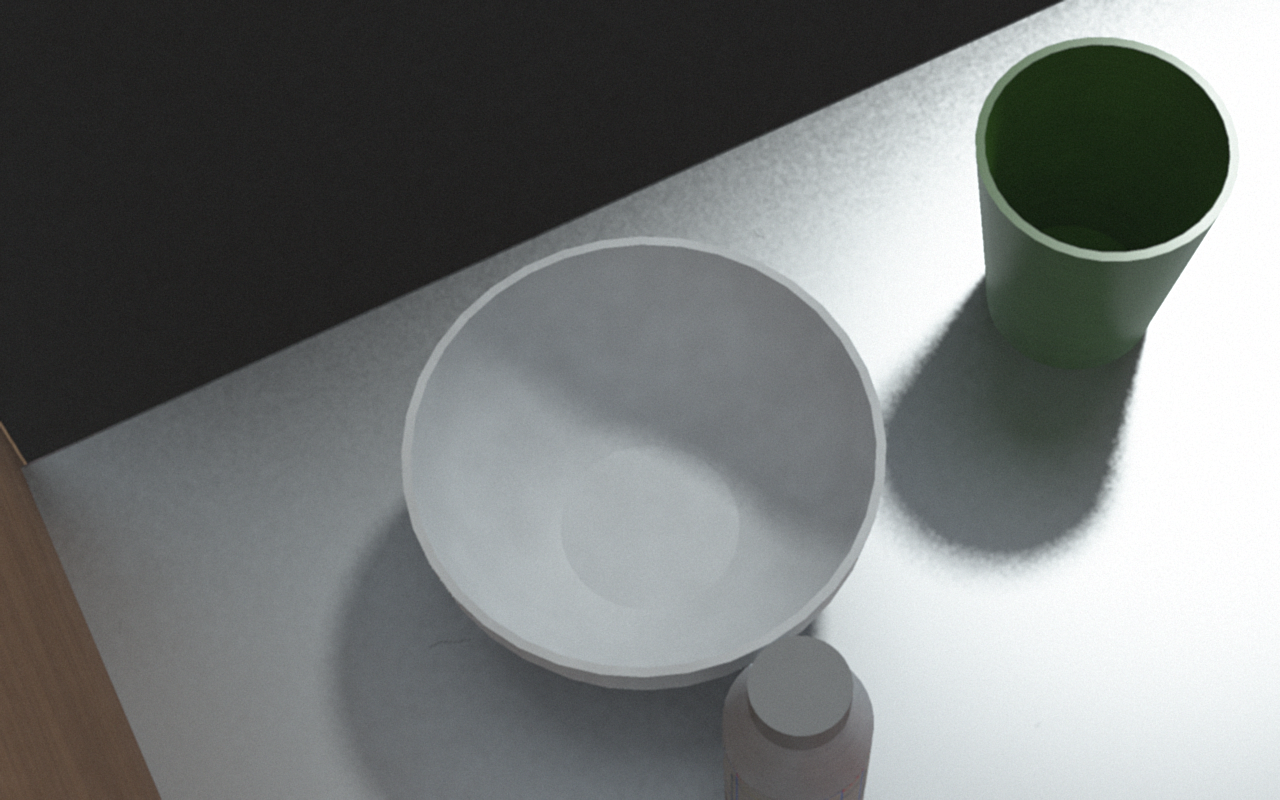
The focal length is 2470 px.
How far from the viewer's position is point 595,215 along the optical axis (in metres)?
0.884

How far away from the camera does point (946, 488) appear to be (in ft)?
2.731

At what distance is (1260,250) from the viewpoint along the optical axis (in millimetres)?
868

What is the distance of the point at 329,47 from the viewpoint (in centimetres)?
101.9

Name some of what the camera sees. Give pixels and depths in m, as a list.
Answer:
- bowl (644, 461): 0.837 m
- cup (1098, 186): 0.850 m

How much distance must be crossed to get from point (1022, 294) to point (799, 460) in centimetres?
9.1

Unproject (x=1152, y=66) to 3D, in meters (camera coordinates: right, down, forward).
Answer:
(0.165, -0.107, 0.793)

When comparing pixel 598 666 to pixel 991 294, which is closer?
pixel 598 666

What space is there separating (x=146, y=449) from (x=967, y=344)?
0.286 meters

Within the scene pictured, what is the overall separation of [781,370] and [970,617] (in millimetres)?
102

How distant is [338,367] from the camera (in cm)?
86.1

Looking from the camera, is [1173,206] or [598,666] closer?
[598,666]

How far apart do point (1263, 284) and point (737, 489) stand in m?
0.200

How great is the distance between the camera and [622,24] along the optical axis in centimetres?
110.6

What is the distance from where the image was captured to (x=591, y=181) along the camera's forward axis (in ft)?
3.963

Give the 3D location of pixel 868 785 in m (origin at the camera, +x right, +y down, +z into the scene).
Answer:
(0.073, 0.123, 0.788)

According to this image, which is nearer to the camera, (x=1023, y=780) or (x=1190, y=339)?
(x=1023, y=780)

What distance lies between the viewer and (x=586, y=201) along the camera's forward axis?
122.2cm
